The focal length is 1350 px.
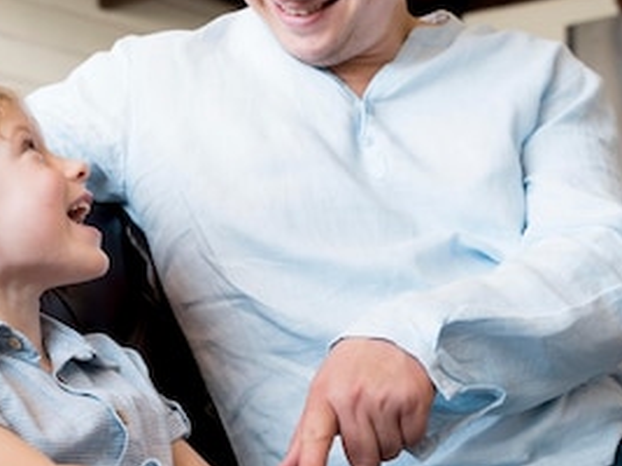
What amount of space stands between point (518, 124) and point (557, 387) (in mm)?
332

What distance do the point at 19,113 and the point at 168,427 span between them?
35cm

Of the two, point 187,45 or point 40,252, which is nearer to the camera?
point 40,252

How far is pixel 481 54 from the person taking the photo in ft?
5.22

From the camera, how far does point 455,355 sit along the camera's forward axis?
4.06 ft

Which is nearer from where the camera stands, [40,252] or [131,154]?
[40,252]

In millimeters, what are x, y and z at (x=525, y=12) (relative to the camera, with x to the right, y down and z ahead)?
(989, -1020, 6337)

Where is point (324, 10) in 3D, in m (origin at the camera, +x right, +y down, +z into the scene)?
(0.02, -0.25, 1.52)

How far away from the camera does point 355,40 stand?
1.55 m

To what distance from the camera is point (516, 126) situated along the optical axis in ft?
5.03

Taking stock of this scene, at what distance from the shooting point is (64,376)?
1276 mm

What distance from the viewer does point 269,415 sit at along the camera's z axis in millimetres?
1413

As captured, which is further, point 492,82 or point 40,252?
point 492,82

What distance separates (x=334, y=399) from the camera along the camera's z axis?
3.60 ft

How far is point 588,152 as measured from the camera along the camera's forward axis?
60.3 inches

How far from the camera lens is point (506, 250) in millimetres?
1478

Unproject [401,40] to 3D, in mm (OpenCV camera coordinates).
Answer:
(109, -231, 1637)

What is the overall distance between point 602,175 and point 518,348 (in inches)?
12.7

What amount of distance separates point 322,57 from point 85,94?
0.91 ft

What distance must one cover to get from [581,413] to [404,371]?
12.3 inches

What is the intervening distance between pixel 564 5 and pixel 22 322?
17.3 feet
